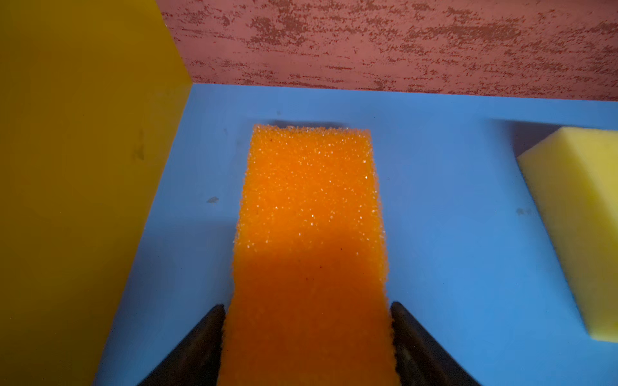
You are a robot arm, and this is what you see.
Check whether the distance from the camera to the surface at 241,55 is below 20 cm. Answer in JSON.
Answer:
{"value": false}
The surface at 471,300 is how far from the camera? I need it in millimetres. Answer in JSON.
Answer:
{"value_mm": 109}
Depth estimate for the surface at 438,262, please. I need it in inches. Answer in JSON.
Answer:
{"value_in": 4.6}
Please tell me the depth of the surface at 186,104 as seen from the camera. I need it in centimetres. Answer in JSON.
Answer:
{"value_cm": 15.7}
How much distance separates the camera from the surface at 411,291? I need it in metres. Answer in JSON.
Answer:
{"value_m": 0.110}
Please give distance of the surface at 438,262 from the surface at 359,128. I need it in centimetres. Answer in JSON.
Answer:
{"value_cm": 9.1}
